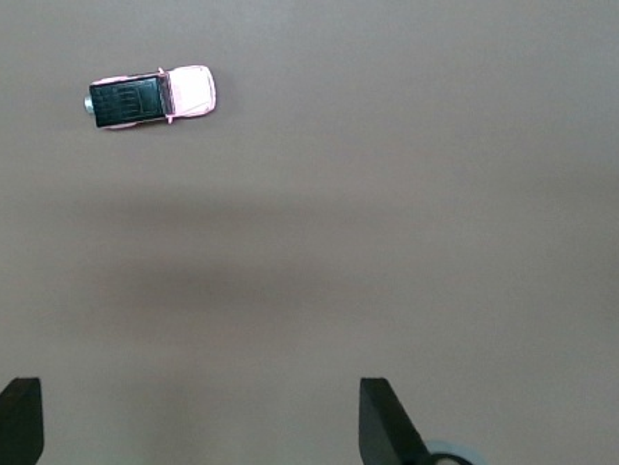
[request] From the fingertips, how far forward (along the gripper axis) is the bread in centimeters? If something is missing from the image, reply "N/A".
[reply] N/A
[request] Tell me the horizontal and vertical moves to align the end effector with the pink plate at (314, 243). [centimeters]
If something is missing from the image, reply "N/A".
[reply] N/A
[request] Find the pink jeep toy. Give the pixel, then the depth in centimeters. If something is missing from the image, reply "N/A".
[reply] (153, 96), 54.4 cm
